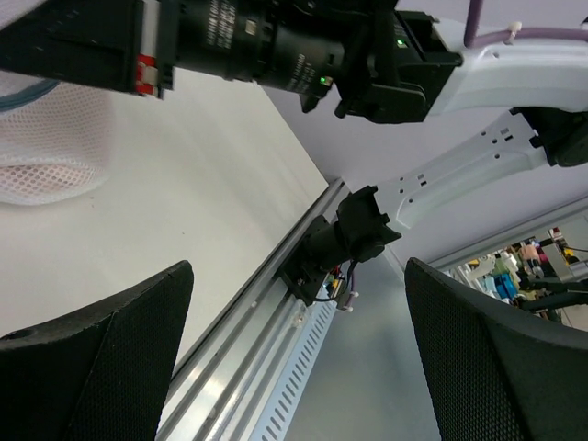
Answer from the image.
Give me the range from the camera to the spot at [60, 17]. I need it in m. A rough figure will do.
0.20 metres

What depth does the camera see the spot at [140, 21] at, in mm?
189 millimetres

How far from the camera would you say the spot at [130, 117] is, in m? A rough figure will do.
0.42 metres

